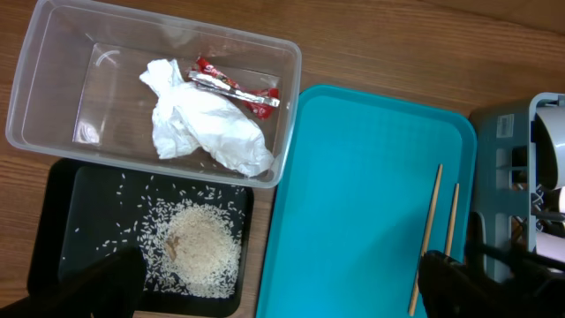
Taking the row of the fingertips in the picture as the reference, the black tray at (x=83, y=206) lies above it.
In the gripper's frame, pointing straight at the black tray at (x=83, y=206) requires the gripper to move down.
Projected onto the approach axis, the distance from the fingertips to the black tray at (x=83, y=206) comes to 10 inches.
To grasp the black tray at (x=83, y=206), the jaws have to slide left.
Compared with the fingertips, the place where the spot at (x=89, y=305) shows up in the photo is lower.
